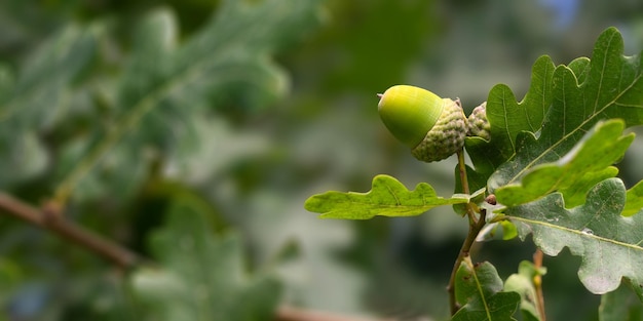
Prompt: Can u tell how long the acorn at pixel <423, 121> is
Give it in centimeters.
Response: About 2.8 cm.

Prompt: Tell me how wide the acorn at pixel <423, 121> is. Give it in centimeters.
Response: 1.7 cm, roughly.

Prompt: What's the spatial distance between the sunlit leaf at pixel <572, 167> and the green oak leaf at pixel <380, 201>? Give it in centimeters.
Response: Best guess: 5.5 cm.

